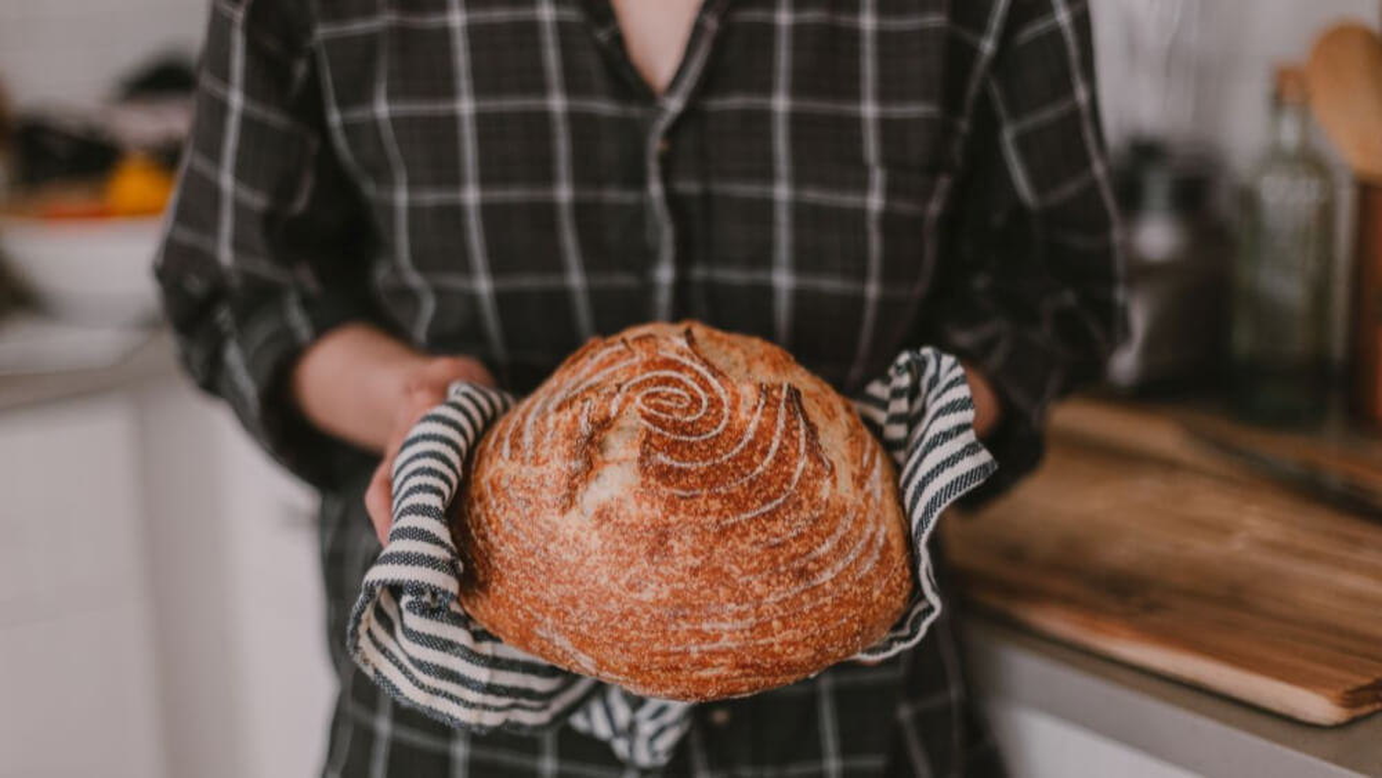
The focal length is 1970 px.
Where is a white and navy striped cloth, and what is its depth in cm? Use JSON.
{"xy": [541, 691], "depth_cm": 108.8}
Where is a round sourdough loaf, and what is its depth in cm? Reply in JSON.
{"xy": [682, 517], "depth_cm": 97.8}
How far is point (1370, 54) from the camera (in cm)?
146.3
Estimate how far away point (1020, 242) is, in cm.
133.8
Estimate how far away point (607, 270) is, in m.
1.243
